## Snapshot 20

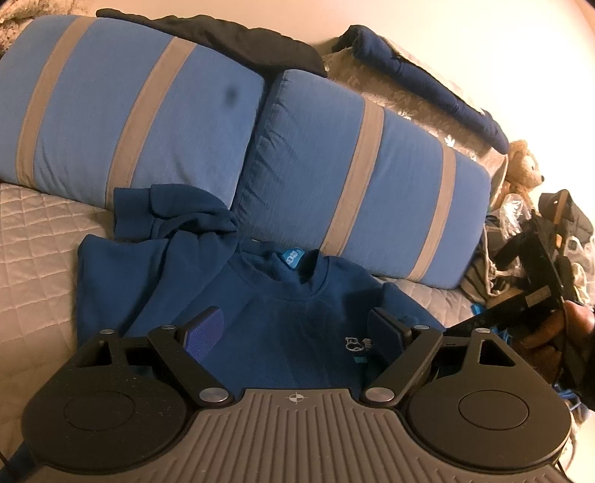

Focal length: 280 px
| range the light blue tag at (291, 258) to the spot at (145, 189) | 25 centimeters. |
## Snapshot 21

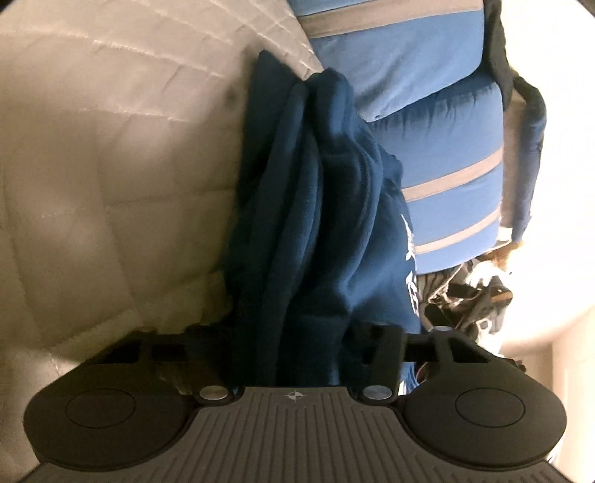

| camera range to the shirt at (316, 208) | 12 centimeters. |
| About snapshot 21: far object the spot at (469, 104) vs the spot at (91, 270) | The spot at (469, 104). |
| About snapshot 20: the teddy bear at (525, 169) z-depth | 73 centimeters. |
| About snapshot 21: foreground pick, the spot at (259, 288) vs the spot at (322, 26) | The spot at (259, 288). |
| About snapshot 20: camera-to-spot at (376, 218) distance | 50 centimeters. |
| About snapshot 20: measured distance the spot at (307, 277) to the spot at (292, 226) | 9 centimeters. |
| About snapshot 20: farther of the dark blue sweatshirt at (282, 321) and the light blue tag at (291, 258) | The light blue tag. |
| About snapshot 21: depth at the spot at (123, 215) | 9 centimeters. |
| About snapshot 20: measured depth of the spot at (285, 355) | 28 centimeters. |
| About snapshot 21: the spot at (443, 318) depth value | 80 centimeters. |
